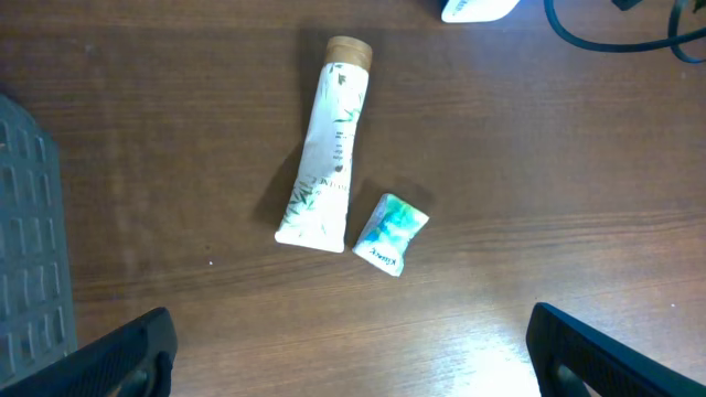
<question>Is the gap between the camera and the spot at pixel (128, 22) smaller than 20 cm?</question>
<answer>no</answer>
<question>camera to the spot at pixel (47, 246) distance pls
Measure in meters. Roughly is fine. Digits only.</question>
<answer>0.29</answer>
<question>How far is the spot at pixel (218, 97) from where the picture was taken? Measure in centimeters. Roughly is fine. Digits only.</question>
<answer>37</answer>
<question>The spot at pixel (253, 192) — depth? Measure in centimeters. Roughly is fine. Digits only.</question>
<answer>37</answer>
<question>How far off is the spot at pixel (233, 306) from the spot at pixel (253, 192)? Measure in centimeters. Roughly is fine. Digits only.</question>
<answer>12</answer>
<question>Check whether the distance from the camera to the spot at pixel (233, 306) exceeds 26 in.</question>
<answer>no</answer>
